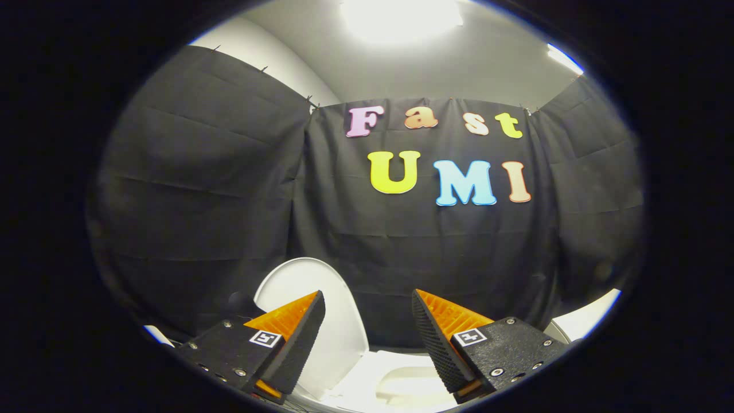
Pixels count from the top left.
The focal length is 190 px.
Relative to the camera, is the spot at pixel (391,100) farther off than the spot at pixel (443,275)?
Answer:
yes
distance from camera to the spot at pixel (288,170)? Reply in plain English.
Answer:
The spot at pixel (288,170) is at a depth of 109.2 cm.
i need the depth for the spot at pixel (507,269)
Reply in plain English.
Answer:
The camera's distance to the spot at pixel (507,269) comes out to 81.3 cm.
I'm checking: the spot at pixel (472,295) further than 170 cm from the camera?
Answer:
no
